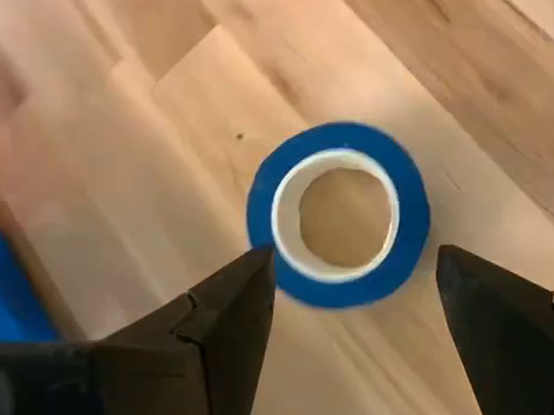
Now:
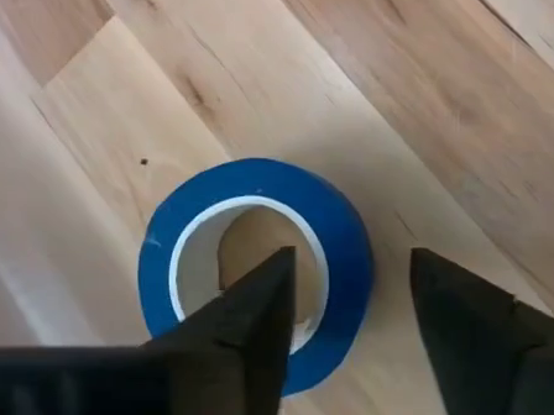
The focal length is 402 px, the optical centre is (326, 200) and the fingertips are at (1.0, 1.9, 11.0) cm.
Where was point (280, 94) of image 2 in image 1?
[350, 80]
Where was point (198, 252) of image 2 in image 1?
[291, 200]
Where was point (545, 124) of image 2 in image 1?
out of view
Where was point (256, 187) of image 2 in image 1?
[343, 142]
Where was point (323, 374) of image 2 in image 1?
[383, 293]
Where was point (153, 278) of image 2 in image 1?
[259, 217]
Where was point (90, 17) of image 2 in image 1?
[199, 25]
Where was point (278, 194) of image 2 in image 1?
[361, 148]
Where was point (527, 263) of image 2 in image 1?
[552, 208]
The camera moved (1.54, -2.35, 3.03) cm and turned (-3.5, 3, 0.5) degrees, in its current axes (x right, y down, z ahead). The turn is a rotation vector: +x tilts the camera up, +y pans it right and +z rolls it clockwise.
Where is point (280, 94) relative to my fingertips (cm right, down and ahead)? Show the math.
Match in image 1: (350, 80)
Lens distortion: small
Without the rotation = (350, 80) rotated by (3.5, -3, -0.5) degrees = (328, 53)
Disparity in x = 328 − 280 = 48 px
Pixels from centre = 328 − 326 = 2 px
Depth = (focal length × move right − pixels from centre × move ahead) ÷ disparity = (402 × 1.54 − 2 × 3.03) ÷ 48 = (619.08 − 6.06) ÷ 48 = 613.02 ÷ 48 = 12.8 cm
Right of the camera = (x − centre x) × depth ÷ focal length = (280 − 326) × 12.8 ÷ 402 = -1.5 cm
Down from the camera = (y − centre y) × depth ÷ focal length = (94 − 200) × 12.8 ÷ 402 = -3.4 cm
Offset = (right, down, depth) − fingertips = (-1.5, -3.4, 12.8) − (1.0, 1.9, 11.0) = (-2.5, -5.3, 1.8) cm
Would the fingertips close on that exact spot? no
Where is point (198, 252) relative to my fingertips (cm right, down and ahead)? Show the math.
Match in image 1: (291, 200)
Lens distortion: small
Without the rotation = (291, 200) rotated by (3.5, -3, -0.5) degrees = (269, 176)
Disparity in y = 176 − 252 = -76 px
Pixels from centre = 176 − 200 = -24 px
Depth = (focal length × move down − pixels from centre × move ahead) ÷ disparity = (402 × (-2.35) − (-24) × 3.03) ÷ (-76) = (-944.7 − (-72.72)) ÷ (-76) = -871.98 ÷ (-76) = 11.5 cm
Right of the camera = (x − centre x) × depth ÷ focal length = (198 − 326) × 11.5 ÷ 402 = -3.7 cm
Down from the camera = (y − centre y) × depth ÷ focal length = (252 − 200) × 11.5 ÷ 402 = 1.5 cm
Offset = (right, down, depth) − fingertips = (-3.7, 1.5, 11.5) − (1.0, 1.9, 11.0) = (-4.7, -0.4, 0.5) cm
Would the fingertips close on that exact spot? maybe
